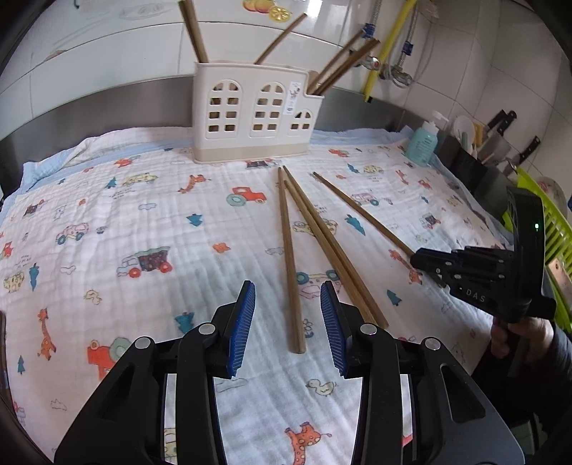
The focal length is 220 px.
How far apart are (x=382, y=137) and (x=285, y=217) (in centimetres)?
49.6

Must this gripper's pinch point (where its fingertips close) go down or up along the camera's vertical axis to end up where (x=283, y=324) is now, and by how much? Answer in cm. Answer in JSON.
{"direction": "down", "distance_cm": 3.4}

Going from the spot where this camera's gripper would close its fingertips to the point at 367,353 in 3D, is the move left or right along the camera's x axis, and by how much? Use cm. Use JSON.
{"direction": "right", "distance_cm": 2.8}

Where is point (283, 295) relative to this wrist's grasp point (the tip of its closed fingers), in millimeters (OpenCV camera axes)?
(-4, 16, 40)

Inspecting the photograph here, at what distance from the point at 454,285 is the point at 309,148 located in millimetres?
326

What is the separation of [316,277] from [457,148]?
58.4 cm

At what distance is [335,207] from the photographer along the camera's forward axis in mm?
263

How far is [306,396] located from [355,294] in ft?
0.309

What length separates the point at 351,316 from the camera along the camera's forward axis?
0.087m

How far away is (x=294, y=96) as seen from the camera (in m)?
0.266

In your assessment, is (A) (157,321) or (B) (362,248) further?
(B) (362,248)

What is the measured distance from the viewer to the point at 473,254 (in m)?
0.184

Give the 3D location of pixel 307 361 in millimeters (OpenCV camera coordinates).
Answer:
(13, 91, 135)

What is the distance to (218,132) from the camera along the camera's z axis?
261 millimetres

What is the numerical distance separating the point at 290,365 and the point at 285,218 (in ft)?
0.473

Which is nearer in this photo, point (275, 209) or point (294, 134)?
point (275, 209)

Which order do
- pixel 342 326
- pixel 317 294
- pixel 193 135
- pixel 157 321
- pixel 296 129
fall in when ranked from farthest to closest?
pixel 296 129
pixel 193 135
pixel 317 294
pixel 157 321
pixel 342 326

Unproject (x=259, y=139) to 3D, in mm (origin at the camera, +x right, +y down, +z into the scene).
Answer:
(-42, -132, 296)

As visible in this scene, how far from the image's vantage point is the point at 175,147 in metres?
0.302

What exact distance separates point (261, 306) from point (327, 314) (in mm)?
72

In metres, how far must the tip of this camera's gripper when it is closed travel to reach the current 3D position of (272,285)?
0.047

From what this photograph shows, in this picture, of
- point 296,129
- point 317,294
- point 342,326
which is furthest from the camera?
point 296,129

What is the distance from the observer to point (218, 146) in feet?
0.904

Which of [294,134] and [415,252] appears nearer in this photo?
[415,252]

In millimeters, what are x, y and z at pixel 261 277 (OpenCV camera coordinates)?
(-23, 38, 178)

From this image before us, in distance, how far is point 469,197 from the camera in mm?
412

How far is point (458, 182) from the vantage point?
0.430 metres
